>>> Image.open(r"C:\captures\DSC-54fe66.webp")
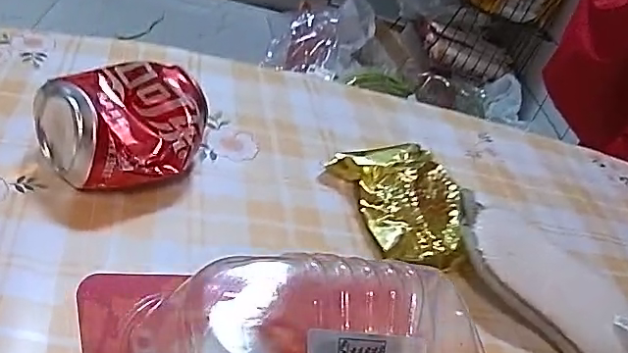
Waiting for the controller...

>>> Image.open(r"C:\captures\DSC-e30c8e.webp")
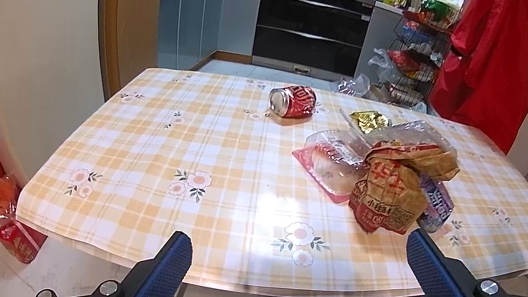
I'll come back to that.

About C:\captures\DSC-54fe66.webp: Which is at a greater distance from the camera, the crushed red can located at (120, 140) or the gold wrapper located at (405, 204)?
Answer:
the gold wrapper
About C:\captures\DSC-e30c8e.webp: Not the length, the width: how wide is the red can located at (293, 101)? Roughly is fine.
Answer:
0.11 meters
